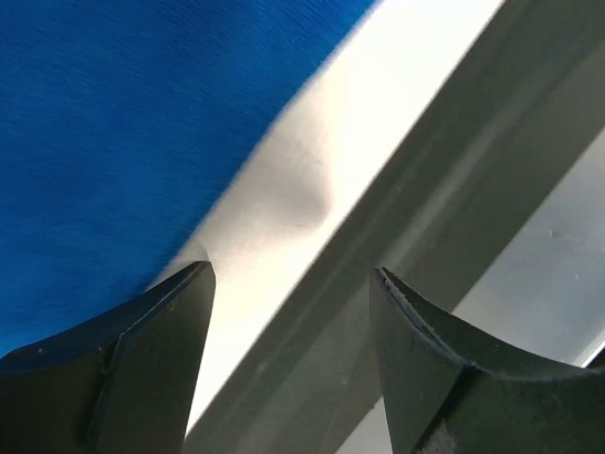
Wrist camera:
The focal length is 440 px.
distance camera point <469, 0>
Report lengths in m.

0.147 metres

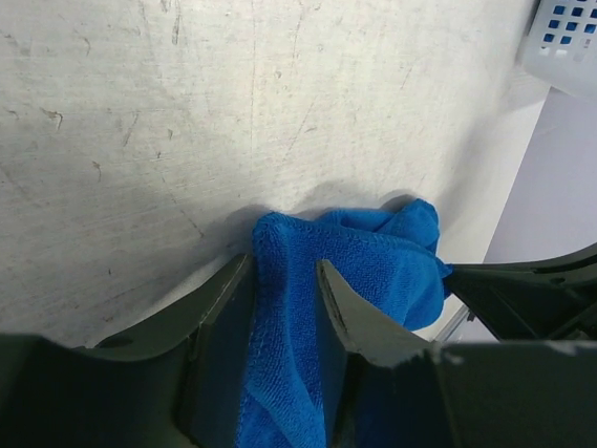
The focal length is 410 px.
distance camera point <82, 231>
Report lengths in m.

0.110 metres

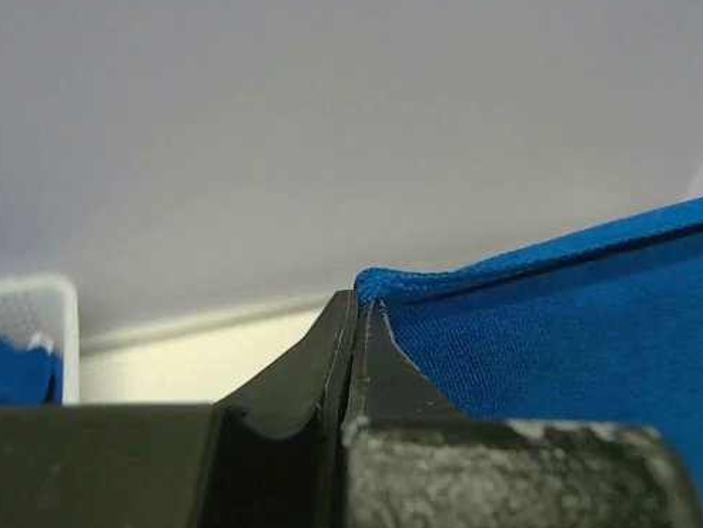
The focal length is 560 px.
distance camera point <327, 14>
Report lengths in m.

0.509 metres

